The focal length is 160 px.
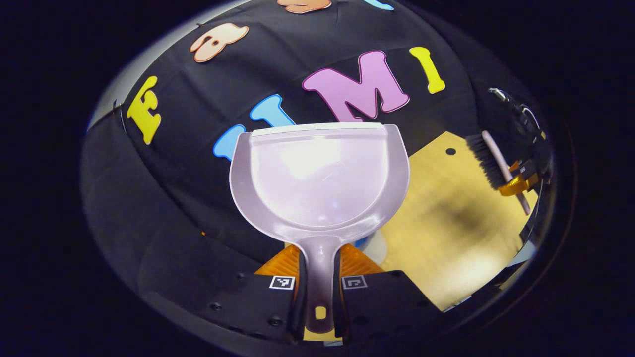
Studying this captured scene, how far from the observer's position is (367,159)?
0.520ft

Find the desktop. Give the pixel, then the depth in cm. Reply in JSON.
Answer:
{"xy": [446, 218], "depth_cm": 33.0}

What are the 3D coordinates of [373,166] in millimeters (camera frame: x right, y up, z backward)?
(59, 17, -158)

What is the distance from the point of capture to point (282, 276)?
0.072m

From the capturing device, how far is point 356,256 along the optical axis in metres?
0.101

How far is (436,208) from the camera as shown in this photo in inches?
14.64

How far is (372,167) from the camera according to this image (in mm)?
158

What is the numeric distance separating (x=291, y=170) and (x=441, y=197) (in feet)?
1.558

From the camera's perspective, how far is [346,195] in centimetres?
15.4

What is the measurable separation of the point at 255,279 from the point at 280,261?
31 mm

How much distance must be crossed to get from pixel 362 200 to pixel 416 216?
1.211ft

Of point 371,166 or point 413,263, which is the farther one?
point 413,263

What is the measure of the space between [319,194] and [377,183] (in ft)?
0.199

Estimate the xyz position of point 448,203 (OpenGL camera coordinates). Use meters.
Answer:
(0.398, -0.074, -0.356)

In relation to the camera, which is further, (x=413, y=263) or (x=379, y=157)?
(x=413, y=263)

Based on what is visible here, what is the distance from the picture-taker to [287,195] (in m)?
0.157

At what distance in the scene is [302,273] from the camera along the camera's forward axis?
8.4 centimetres
